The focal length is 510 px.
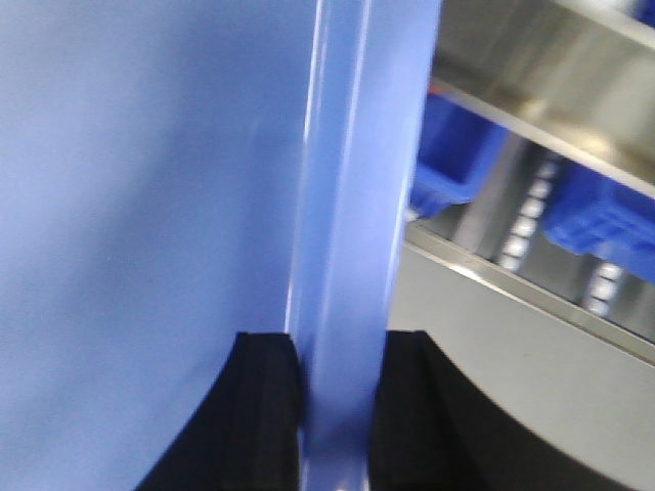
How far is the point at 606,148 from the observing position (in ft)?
0.915

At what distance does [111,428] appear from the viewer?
0.553ft

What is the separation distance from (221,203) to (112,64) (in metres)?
0.061

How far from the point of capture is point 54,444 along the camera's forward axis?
167 millimetres

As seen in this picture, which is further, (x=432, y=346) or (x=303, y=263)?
(x=303, y=263)

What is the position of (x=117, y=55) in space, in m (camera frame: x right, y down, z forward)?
(-0.074, -0.061, 0.178)

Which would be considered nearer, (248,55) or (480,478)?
(480,478)

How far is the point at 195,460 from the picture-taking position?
0.229ft

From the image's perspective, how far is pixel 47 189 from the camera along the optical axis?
177 millimetres

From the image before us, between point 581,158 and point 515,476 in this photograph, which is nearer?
point 515,476

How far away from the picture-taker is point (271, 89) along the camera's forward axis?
18.1 cm

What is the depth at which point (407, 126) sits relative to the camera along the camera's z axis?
9.3 centimetres

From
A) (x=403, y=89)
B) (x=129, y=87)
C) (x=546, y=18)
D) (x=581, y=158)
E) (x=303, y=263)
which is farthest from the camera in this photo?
(x=581, y=158)

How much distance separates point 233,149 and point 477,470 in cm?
14.0

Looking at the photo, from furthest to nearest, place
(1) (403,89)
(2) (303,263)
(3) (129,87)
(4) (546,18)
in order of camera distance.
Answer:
(4) (546,18)
(3) (129,87)
(2) (303,263)
(1) (403,89)

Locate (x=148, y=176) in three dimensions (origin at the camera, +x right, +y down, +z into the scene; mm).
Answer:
(-62, -18, 178)

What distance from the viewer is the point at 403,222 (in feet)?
0.316

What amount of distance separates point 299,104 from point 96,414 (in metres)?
0.127

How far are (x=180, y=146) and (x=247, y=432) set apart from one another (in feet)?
0.404

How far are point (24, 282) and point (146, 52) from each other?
90 millimetres

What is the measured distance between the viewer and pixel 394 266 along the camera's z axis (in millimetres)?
97

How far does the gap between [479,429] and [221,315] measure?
0.115 metres

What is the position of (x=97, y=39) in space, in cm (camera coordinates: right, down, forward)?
(-8.2, -6.8, 18.2)
